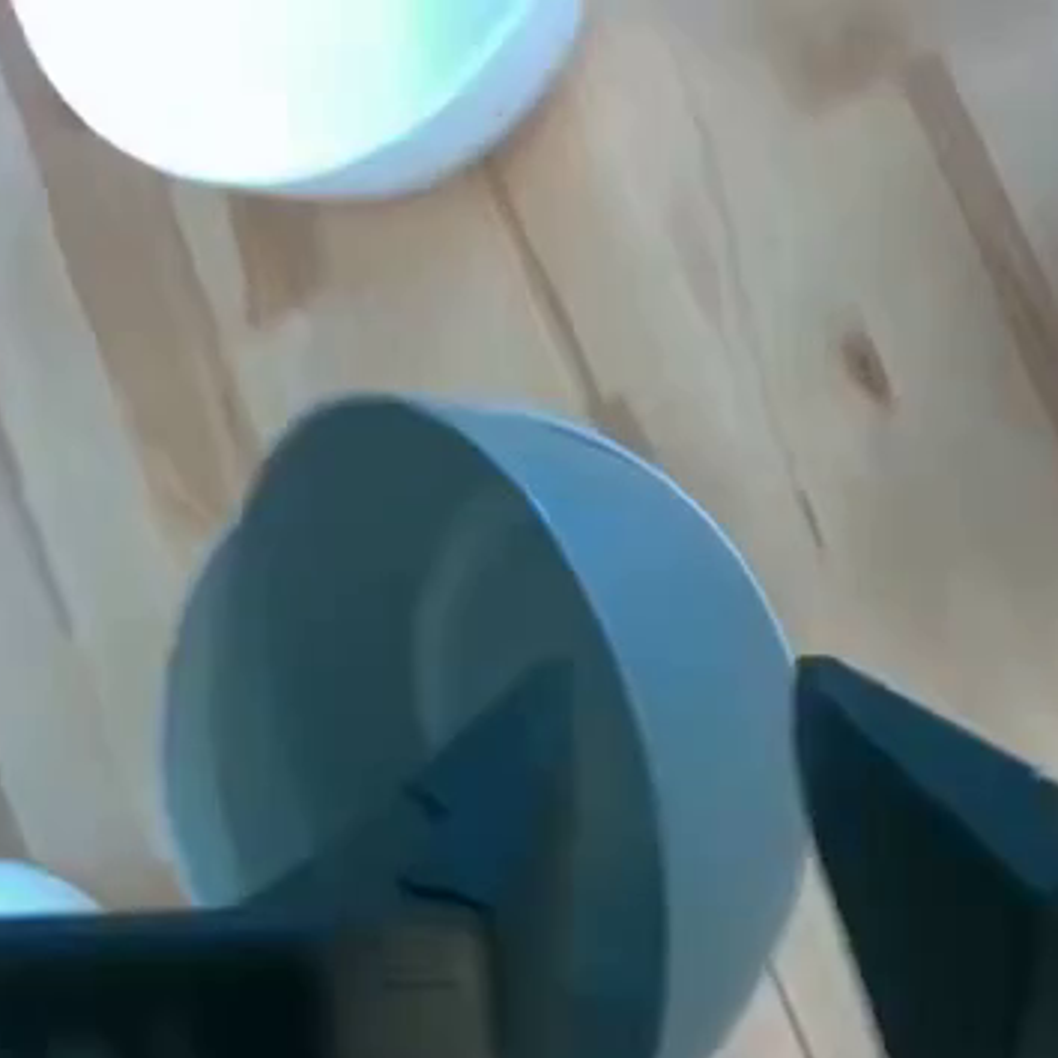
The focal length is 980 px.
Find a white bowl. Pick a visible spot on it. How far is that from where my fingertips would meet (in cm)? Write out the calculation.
Where the fingertips would meet: at (711, 698), depth ~ 10.9 cm
White bowl: at (294, 97), depth ~ 28.8 cm
Forward = object depth - fingertip depth = 28.8 - 10.9 = 17.9 cm
Right of the fingertips ~ -10.6 cm
Down from the fingertips ~ -14.8 cm
Straight-line distance = sqrt(forward**2 + right**2 + down**2) = sqrt(17.9**2 + (-10.6)**2 + (-14.8)**2) = 25.5 cm
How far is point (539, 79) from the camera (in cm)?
25.4
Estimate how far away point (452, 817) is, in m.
0.068
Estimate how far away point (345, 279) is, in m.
0.287
